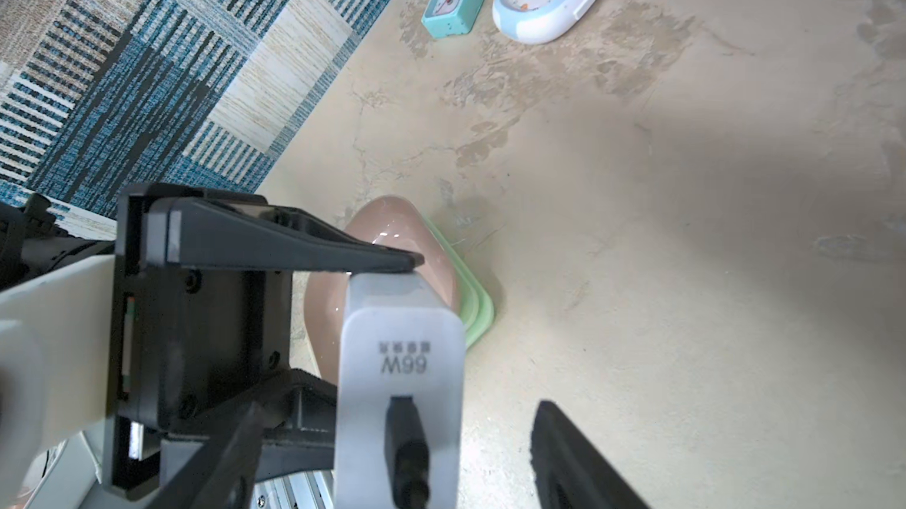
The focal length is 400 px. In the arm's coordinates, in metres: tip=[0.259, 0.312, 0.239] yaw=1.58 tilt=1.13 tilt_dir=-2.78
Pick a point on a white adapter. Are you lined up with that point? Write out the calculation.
White adapter: pixel (401, 344)
Spot straight below the gripper: (399, 431)
Offset right in the image ≈ 0.011 m
Offset up in the image ≈ 0.015 m
Image right, in the arm's axes = (cos(yaw), sin(yaw)) = (cos(1.58), sin(1.58)) = (-0.009, 1.000)
Image up, in the arm's axes = (-sin(yaw), cos(yaw)) = (-1.000, -0.009)
Move = offset right × image right + offset up × image up = 0.011 × (-0.009, 1.000) + 0.015 × (-1.000, -0.009) = (-0.015, 0.011) m
Goal = tip + move = (0.259, 0.312) + (-0.015, 0.011) = (0.244, 0.323) m
Distance to move = √((-0.015)² + 0.011²) = 0.019 m
Lined up (within 0.02 m)? 0.019 < 0.02, so yes
